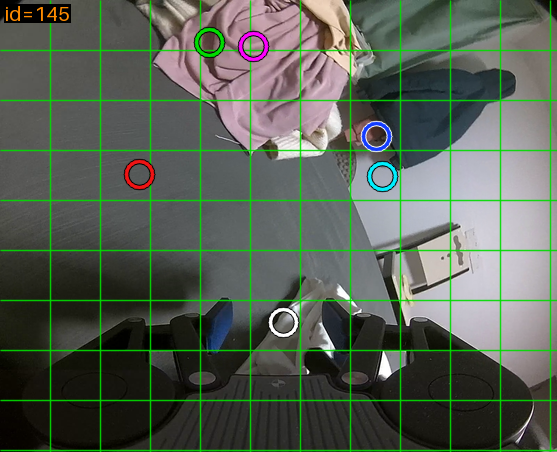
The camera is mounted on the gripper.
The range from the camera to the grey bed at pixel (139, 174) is 149 mm.
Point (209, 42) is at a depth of 217 mm.
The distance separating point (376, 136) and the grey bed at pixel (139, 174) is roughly 1406 mm.
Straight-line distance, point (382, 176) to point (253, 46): 1549 mm.
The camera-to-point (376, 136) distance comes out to 1289 mm.
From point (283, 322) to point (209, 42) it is 300 mm.
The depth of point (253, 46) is 238 mm.
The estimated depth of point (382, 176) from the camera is 1595 mm.
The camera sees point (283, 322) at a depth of 218 mm.
